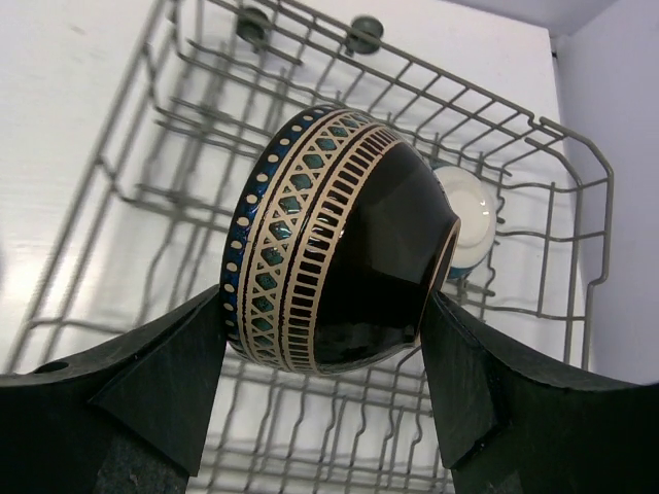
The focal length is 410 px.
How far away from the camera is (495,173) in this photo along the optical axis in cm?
46.4

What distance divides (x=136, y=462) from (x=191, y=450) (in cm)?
2.5

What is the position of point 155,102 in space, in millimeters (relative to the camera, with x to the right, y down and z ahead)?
(-157, -123, 348)

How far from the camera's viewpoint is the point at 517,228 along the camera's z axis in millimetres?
463

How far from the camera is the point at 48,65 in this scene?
0.328 m

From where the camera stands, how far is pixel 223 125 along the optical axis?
36.7 cm

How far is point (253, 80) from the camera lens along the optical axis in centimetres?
38.4

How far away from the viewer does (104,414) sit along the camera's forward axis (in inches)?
2.52

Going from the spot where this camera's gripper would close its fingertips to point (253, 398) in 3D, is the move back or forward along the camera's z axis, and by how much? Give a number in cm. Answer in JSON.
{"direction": "forward", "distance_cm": 18.9}

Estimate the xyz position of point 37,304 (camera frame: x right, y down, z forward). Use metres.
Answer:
(-0.213, 0.042, 0.284)

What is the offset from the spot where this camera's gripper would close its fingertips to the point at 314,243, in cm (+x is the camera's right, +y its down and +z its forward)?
(-0.1, -1.9, -3.2)

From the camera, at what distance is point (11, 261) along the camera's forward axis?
29.9 centimetres

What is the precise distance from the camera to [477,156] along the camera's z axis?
45.9 cm

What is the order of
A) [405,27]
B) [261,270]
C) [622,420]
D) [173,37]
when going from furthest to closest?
[405,27] > [173,37] > [261,270] > [622,420]

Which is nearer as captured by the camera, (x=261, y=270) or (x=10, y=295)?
(x=261, y=270)

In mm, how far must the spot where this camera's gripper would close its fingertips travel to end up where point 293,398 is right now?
233

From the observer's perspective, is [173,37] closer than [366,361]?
No

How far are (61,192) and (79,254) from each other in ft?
0.169

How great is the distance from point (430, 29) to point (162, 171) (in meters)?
0.348

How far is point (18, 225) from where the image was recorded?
0.303m

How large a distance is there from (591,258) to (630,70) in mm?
232

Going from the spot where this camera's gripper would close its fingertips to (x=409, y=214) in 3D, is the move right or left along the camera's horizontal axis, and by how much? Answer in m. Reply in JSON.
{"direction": "right", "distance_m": 0.028}

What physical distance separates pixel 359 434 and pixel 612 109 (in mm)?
490

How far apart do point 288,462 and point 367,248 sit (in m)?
0.287

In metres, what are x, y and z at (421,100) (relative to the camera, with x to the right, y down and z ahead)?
(0.092, -0.159, 0.444)

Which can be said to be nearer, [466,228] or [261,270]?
[261,270]

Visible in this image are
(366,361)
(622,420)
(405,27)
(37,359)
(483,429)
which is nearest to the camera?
(622,420)
